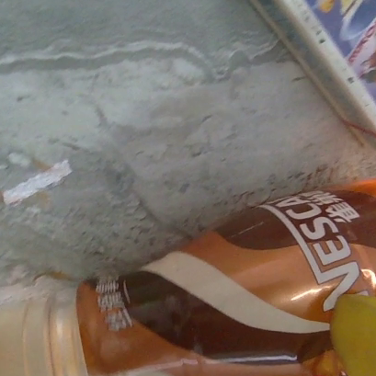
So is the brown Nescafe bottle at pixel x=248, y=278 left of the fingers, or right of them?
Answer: right
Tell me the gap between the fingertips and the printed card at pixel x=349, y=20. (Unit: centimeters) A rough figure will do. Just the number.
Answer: 9
